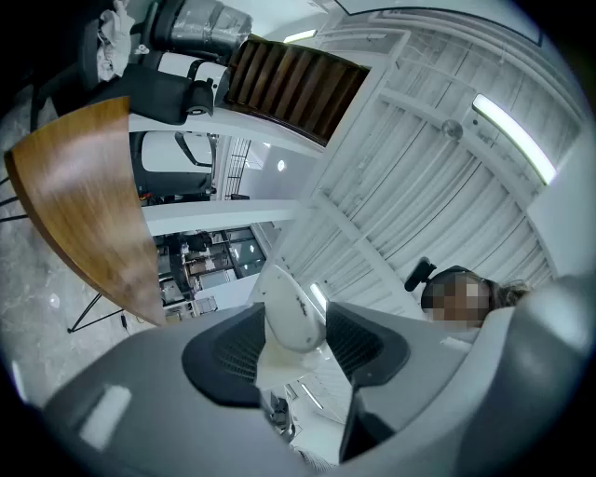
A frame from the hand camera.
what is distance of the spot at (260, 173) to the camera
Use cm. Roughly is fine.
775 cm
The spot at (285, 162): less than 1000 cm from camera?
yes
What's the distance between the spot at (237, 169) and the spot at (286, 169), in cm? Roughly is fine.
288 cm
